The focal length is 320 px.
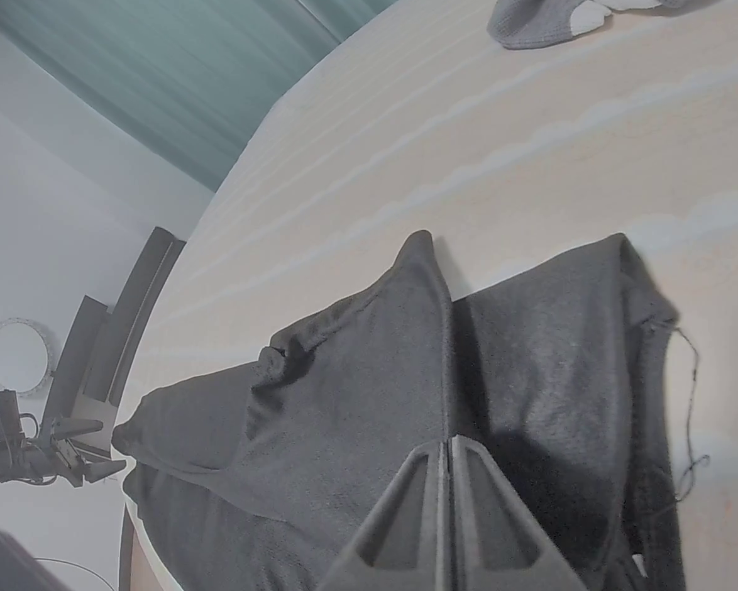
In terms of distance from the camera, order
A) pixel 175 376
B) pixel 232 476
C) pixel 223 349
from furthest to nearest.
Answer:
pixel 175 376 > pixel 223 349 > pixel 232 476

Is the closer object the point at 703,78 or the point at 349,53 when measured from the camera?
the point at 703,78

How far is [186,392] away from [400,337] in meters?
0.294

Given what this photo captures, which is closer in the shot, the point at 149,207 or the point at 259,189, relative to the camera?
the point at 259,189

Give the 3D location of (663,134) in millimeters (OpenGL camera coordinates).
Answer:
(122, 69, -93)

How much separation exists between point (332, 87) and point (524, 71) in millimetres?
532

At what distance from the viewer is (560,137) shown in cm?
13.5

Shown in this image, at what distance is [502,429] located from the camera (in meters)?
0.092

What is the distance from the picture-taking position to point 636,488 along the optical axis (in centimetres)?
6.0

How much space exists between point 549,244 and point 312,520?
15.5cm

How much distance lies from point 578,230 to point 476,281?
4.9cm

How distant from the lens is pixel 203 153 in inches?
83.17

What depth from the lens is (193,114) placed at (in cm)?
181.2

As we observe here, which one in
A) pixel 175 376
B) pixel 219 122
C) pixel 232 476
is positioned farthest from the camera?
pixel 219 122

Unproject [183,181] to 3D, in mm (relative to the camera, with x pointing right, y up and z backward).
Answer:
(-1449, 836, -2323)

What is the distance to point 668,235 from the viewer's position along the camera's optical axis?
0.269ft

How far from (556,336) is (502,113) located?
0.511 ft

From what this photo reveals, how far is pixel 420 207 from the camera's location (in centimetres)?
19.2

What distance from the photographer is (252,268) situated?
0.372m

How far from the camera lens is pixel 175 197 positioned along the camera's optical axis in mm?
2276

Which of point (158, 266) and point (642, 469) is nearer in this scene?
point (642, 469)

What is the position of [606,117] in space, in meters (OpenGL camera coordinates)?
(0.112, 0.088, -0.118)

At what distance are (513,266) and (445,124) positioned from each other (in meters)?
0.145
